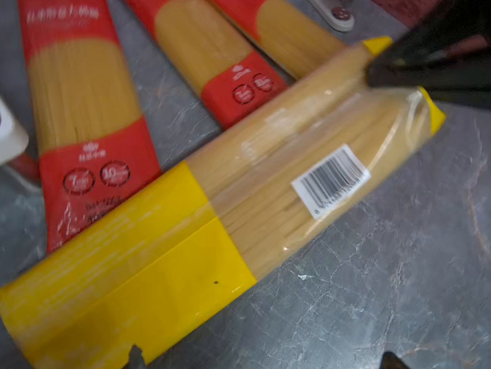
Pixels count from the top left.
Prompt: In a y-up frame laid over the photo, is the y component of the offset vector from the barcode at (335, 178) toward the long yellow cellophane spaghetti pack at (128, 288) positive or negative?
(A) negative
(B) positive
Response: A

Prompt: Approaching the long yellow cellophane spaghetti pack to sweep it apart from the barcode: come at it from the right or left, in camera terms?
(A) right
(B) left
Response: A

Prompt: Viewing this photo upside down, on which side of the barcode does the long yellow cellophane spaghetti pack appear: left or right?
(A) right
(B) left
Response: A

